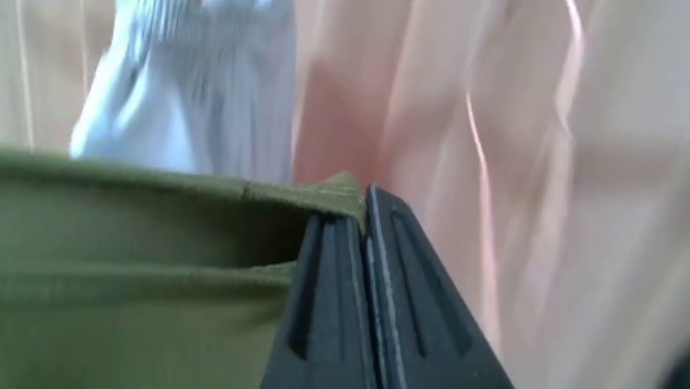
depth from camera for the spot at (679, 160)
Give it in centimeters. 59.0 centimeters
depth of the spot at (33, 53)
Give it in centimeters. 80.0 centimeters
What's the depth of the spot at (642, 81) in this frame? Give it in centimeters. 57.8 centimeters
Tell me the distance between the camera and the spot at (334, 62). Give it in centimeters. 67.1 centimeters
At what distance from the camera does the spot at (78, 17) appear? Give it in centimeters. 77.4 centimeters
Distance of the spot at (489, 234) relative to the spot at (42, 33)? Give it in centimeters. 75.2 centimeters
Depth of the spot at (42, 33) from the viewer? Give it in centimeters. 78.6 centimeters
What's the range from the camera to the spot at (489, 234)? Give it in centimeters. 69.0 centimeters
